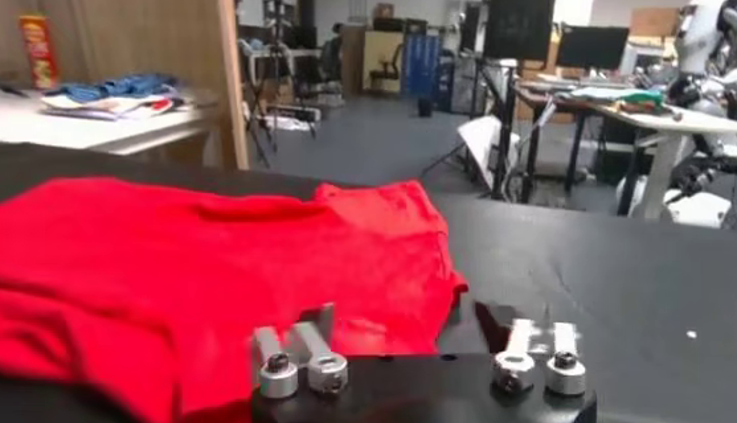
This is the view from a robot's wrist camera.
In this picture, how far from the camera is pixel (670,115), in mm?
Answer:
1377 mm
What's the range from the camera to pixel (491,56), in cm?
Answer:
207.5 cm
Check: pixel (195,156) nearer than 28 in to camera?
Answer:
Nope
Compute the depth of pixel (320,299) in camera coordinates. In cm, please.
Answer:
32.2 cm
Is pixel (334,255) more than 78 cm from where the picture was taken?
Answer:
Nope
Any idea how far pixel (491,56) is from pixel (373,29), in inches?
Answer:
204.7 in
